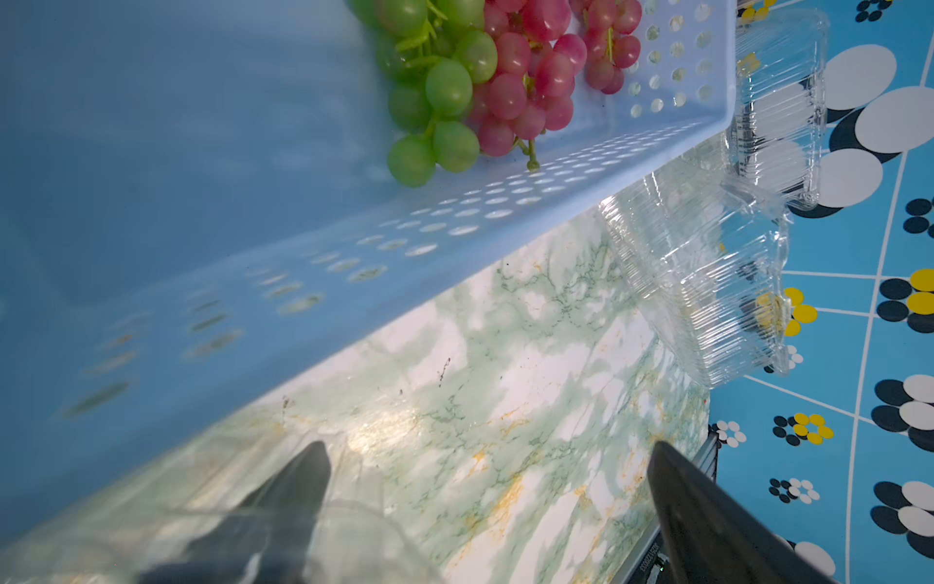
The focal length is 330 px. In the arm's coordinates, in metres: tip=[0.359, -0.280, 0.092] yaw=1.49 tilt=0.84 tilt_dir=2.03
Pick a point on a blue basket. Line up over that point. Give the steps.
Blue basket: pixel (215, 238)
Where the gripper would land: (367, 383)
Error right in the image ≈ -0.051 m
Error up in the image ≈ 0.061 m
Image right, in the arm's axes = (cos(yaw), sin(yaw)) = (cos(1.49), sin(1.49)) = (0.081, 0.997)
Image up, in the arm's axes = (-sin(yaw), cos(yaw)) = (-0.997, 0.081)
Move = error right × image right + error up × image up = -0.051 × (0.081, 0.997) + 0.061 × (-0.997, 0.081) = (-0.065, -0.046) m
Target = tip + move = (0.359, -0.280) + (-0.065, -0.046) = (0.294, -0.326) m
Distance to move = √((-0.065)² + (-0.046)²) = 0.080 m
Lined up before moving (within 0.02 m)? 0.080 ≥ 0.02, so no
